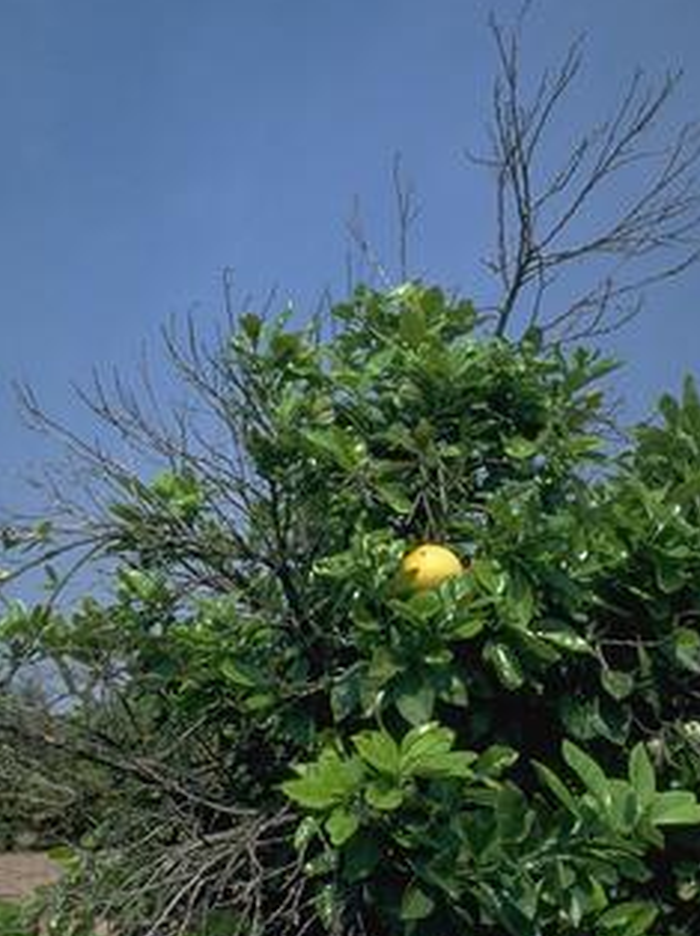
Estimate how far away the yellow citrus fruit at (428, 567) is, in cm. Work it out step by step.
Edges: (401, 567), (463, 567)
Physical size ≈ 14.5 cm
Size in pixels = 463 - 401 = 62 px
Focal length ≈ 1250 px
Depth = focal length · physical size / size in pixels = 1250 · 14.5 / 62 = 292.3 cm
